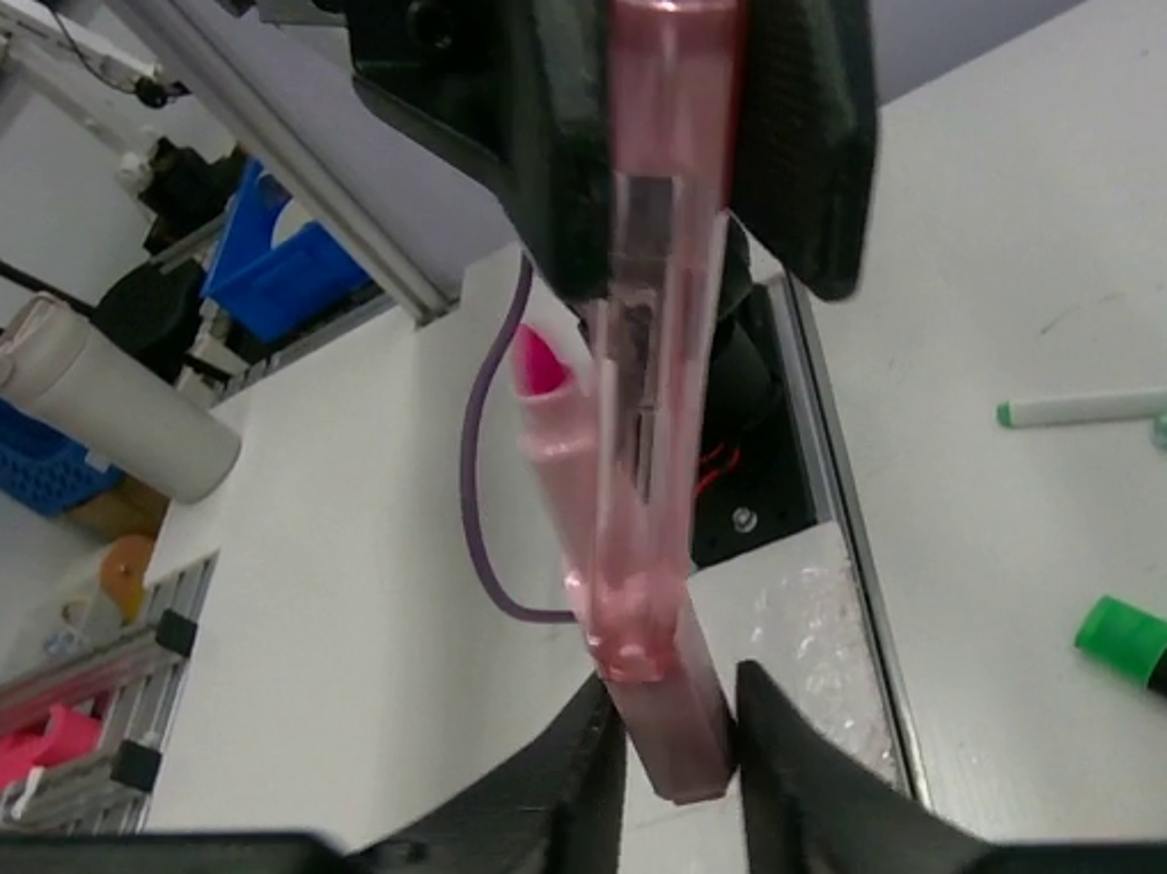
The green cap at (1122, 636) is approximately 2.9 cm in width.
